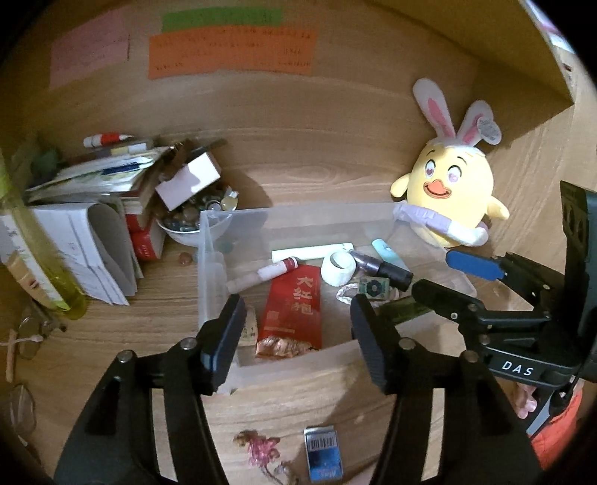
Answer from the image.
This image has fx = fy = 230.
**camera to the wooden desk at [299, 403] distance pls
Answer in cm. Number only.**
16.5

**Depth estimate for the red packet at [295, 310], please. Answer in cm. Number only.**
21.9

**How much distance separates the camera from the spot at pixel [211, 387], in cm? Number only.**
6.3

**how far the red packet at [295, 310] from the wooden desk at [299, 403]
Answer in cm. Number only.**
9.2

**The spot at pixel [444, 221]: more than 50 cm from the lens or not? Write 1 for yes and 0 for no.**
0

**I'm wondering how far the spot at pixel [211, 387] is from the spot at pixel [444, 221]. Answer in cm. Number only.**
31.8

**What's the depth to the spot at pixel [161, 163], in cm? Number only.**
22.3

